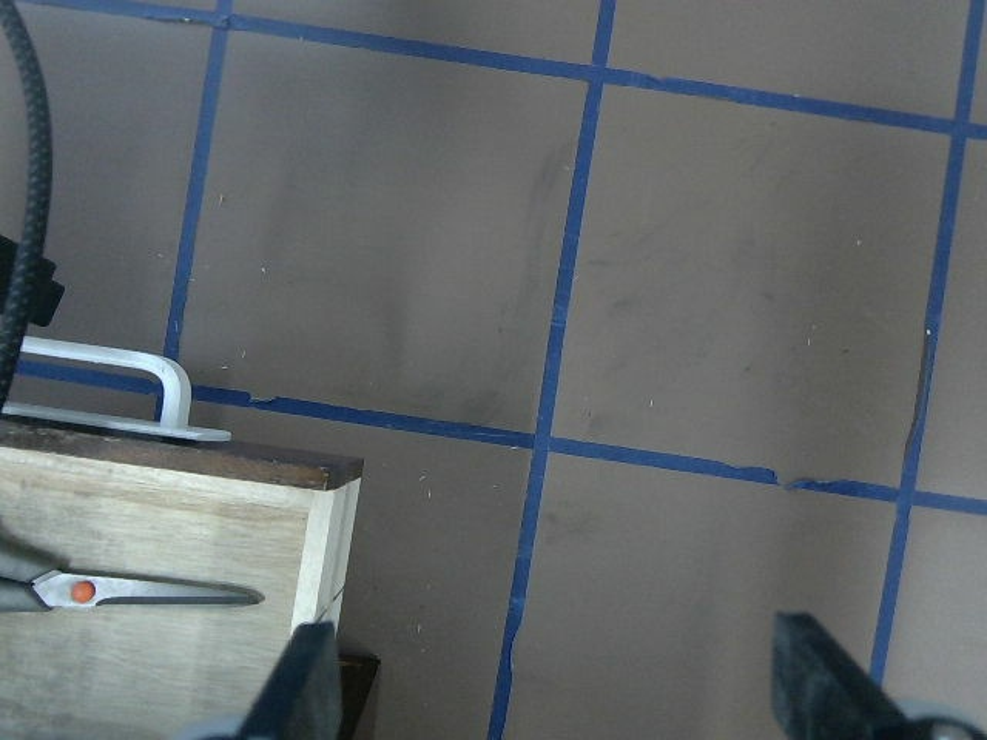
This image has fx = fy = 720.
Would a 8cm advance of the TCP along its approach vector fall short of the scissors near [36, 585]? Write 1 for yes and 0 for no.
1
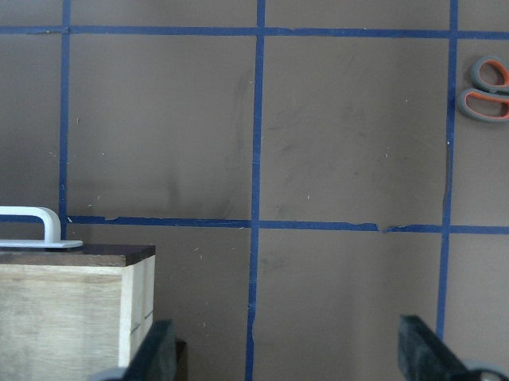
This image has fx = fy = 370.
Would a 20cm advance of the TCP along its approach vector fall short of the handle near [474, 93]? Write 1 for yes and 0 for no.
1
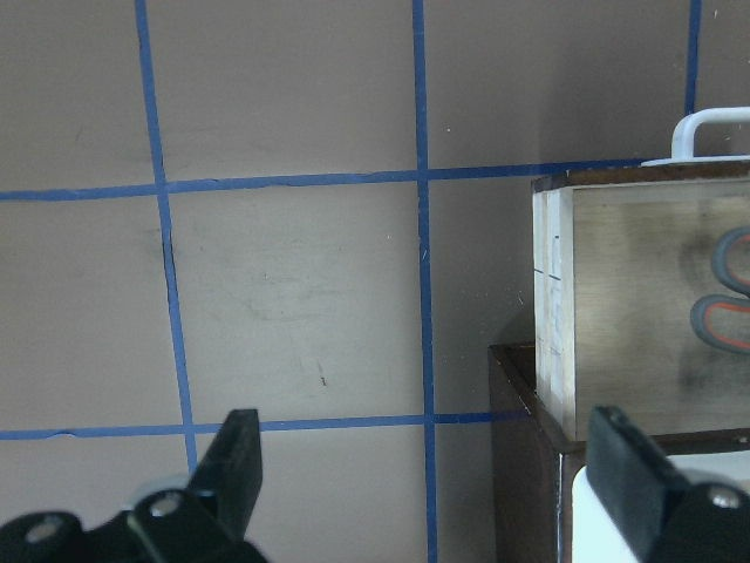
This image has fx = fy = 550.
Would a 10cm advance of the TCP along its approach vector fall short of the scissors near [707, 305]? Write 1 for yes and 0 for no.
1
